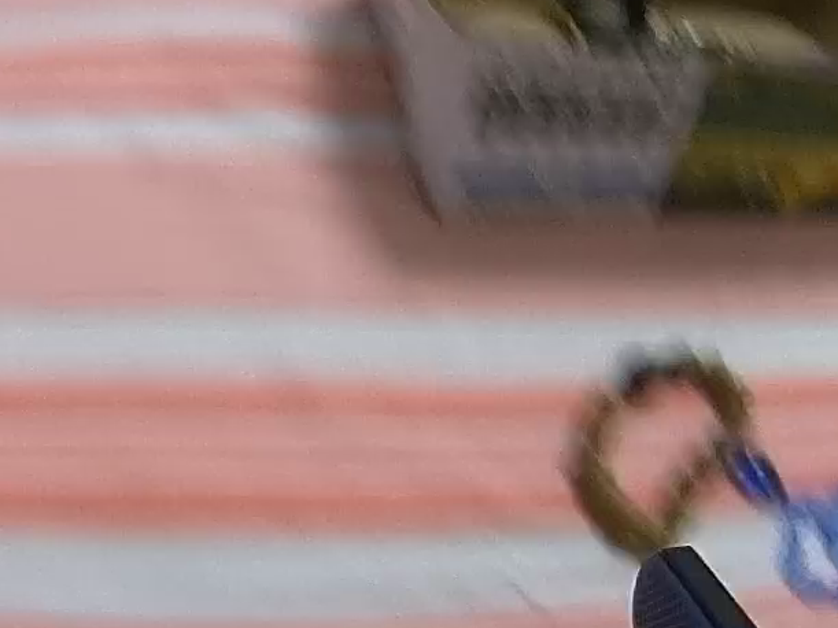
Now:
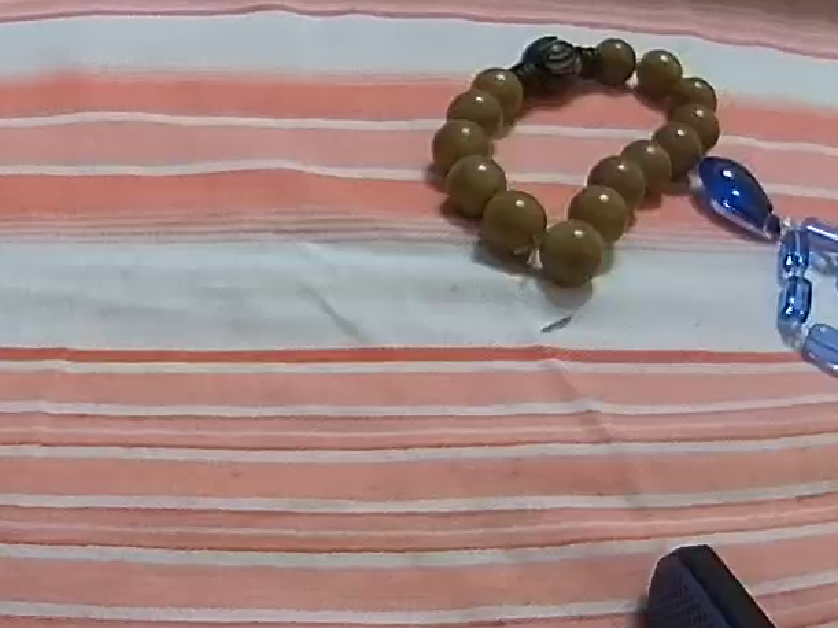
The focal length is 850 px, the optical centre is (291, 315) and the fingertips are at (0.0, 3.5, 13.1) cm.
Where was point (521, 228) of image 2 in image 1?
[624, 520]
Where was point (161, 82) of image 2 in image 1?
[372, 399]
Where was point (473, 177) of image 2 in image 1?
[602, 494]
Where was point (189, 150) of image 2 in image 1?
[409, 467]
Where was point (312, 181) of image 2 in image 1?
[495, 491]
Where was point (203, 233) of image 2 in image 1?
[432, 535]
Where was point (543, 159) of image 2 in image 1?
[638, 463]
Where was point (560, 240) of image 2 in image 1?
[646, 528]
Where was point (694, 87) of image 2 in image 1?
[736, 385]
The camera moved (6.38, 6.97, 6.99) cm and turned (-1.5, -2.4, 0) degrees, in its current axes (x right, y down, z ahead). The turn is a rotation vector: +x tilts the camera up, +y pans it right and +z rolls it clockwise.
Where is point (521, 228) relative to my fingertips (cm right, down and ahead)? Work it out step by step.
Match in image 1: (624, 520)
Lens distortion: too large to triangulate
Depth by eye ~ 14.5 cm
Right of the camera = (x - centre x) * depth / focal length = (521 - 291) * 14.5 / 850 = 3.9 cm
Down from the camera = (y - centre y) * depth / focal length = (228 - 315) * 14.5 / 850 = -1.5 cm
From the fingertips = (right, down, depth) - fingertips = (3.9, -1.5, 14.5) - (0.0, 3.5, 13.1) = (3.9, -5.0, 1.4) cm
Would the fingertips close on that exact spot? no
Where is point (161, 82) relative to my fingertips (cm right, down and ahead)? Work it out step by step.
Match in image 1: (372, 399)
Lens distortion: small
With the camera's turn undone = (372, 399) rotated by (1.5, 2.4, 0) degrees = (408, 377)
Parallax in y = 377 - 82 = 295 px
Pixels from centre = 377 - 315 = 62 px
Depth = (focal length * move down - pixels from centre * move ahead) / parallax = (850 * 6.97 - 62 * 6.99) / 295 = (5924.5 - 433.38) / 295 = 5491.12 / 295 = 18.6 cm
Right of the camera ~ -3.0 cm
Down from the camera ~ -5.3 cm
From the fingertips = (right, down, depth) - fingertips = (-3.0, -5.3, 18.6) - (0.0, 3.5, 13.1) = (-3.0, -8.8, 5.5) cm
Would the fingertips close on that exact spot? no
